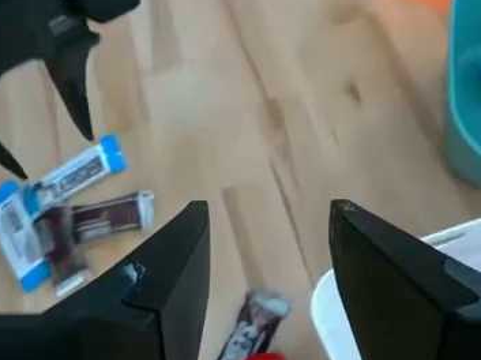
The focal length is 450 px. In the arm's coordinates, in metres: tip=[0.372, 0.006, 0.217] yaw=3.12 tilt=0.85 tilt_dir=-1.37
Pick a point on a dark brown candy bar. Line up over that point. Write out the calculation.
Dark brown candy bar: at (263, 312)
Spot straight below the gripper: (324, 299)
Gap right in the image: about -0.046 m
Gap up in the image: about 0.002 m
Image right, in the arm's axes = (cos(yaw), sin(yaw)) = (cos(3.12), sin(3.12)) = (-1.000, 0.022)
Image up, in the arm's axes = (-sin(yaw), cos(yaw)) = (-0.022, -1.000)
Move = gap right * image right + gap up * image up = -0.046 * (-1.000, 0.022) + 0.002 * (-0.022, -1.000) = (0.046, -0.003) m
New position = tip + move = (0.372, 0.006) + (0.046, -0.003) = (0.418, 0.003) m
Length of the move = sqrt(0.046^2 + (-0.003)^2) = 0.046 m
Lined up already (within 0.02 m)? 0.046 >= 0.02, so no
